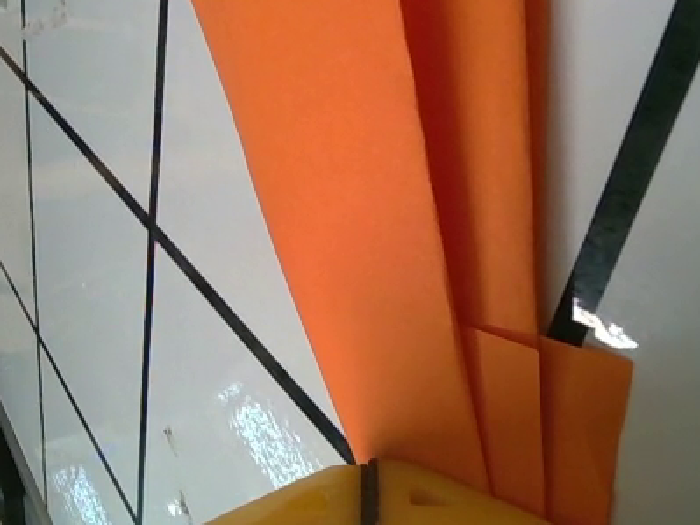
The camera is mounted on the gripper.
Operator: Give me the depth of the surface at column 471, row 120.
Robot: 7.0cm
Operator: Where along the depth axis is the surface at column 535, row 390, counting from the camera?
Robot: 7.2cm
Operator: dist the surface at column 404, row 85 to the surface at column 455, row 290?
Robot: 2.3cm
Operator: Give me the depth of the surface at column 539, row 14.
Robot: 6.6cm
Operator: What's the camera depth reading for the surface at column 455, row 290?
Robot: 7.7cm
